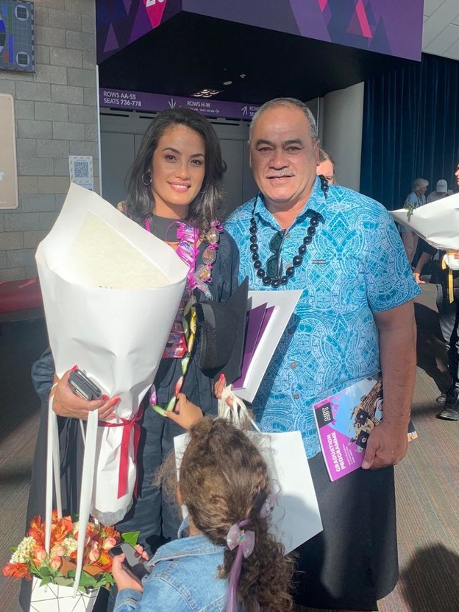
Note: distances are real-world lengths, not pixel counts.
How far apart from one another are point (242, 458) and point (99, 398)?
0.31m

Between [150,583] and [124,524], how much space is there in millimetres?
235

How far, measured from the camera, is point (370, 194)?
861 centimetres

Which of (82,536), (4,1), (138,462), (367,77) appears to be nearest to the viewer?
(82,536)

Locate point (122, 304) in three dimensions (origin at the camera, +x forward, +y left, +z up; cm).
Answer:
(81, 18, 0)

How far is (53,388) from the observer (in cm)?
97

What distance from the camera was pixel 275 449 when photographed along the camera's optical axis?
116 cm

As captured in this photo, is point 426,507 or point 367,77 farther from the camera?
point 367,77

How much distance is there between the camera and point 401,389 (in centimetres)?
122

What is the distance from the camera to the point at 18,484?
2399mm

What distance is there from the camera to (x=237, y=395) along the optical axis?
1107 millimetres

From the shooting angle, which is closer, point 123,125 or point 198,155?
point 198,155

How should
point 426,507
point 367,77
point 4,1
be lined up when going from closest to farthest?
1. point 426,507
2. point 4,1
3. point 367,77

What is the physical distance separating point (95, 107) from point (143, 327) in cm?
523

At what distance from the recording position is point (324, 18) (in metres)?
4.49

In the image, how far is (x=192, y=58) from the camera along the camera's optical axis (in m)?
5.19

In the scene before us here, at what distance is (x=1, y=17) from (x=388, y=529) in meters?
5.43

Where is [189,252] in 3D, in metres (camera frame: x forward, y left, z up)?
(1.23, 0.10, 0.14)

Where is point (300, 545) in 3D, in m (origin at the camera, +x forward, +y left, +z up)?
(1.23, -0.17, -0.58)

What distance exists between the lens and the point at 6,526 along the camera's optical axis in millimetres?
2098

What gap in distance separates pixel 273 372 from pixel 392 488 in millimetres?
455

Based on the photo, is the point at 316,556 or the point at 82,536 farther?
the point at 316,556

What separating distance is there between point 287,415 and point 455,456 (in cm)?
194
